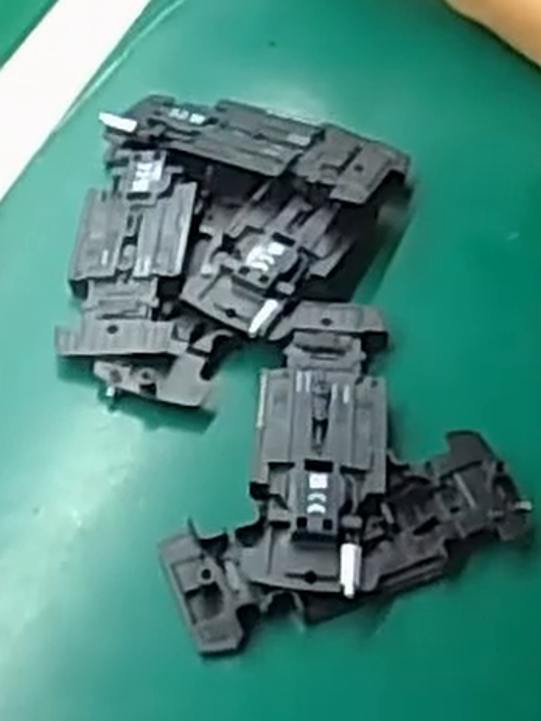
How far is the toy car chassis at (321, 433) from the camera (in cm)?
45.2
